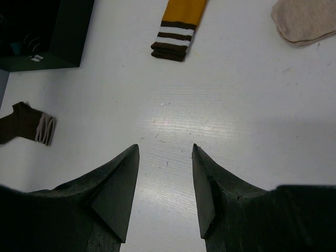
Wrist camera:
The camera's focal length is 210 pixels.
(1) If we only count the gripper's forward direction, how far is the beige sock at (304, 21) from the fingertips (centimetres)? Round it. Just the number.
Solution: 20
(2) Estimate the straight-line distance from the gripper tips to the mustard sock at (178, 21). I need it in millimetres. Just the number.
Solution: 301
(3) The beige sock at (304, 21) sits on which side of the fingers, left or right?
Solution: right
